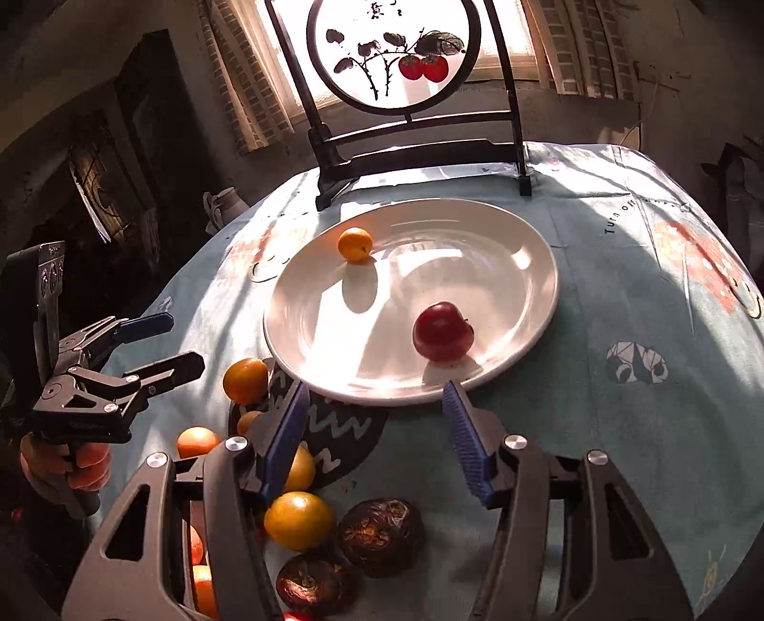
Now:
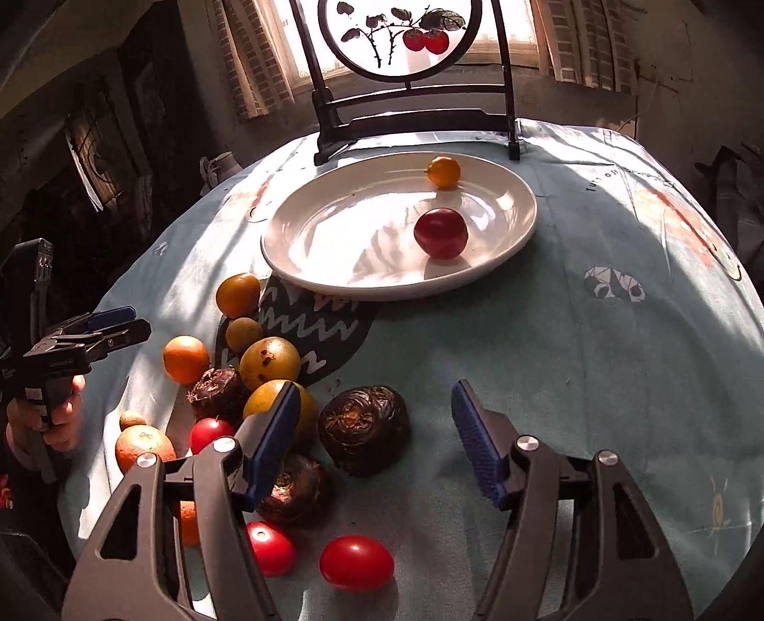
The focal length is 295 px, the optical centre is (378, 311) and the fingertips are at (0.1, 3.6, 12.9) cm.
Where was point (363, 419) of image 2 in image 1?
[380, 537]
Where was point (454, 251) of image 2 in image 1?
[459, 351]
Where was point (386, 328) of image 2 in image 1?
[399, 428]
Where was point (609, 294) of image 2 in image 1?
[631, 376]
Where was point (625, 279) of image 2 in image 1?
[649, 355]
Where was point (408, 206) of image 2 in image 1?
[417, 269]
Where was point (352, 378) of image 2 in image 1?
[367, 482]
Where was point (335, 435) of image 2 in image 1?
[354, 548]
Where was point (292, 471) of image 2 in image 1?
[316, 575]
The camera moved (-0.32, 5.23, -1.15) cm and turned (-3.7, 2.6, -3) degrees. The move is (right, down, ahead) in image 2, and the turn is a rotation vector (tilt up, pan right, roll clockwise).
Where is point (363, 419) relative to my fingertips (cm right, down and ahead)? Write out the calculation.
In image 1: (380, 537)
Lens distortion: too large to triangulate
Estimated depth ≈ 13.1 cm
Right of the camera ≈ -0.7 cm
Down from the camera ≈ 5.0 cm
From the fingertips = (right, down, depth) - fingertips = (-0.7, 5.0, 13.1) - (0.1, 3.6, 12.9) = (-0.8, 1.4, 0.2) cm
If I closed now, would that point be between the fingertips? maybe
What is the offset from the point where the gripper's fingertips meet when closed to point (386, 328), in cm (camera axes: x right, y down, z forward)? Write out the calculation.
In image 1: (399, 428)
Lens distortion: too large to triangulate
Estimated depth ≈ 19.2 cm
Right of the camera = (x - centre x) * depth / focal length = (386 - 378) * 19.2 / 295 = 0.5 cm
Down from the camera = (y - centre y) * depth / focal length = (328 - 311) * 19.2 / 295 = 1.1 cm
From the fingertips = (right, down, depth) - fingertips = (0.5, 1.1, 19.2) - (0.1, 3.6, 12.9) = (0.4, -2.5, 6.3) cm
If I closed now, would that point be between the fingertips? no
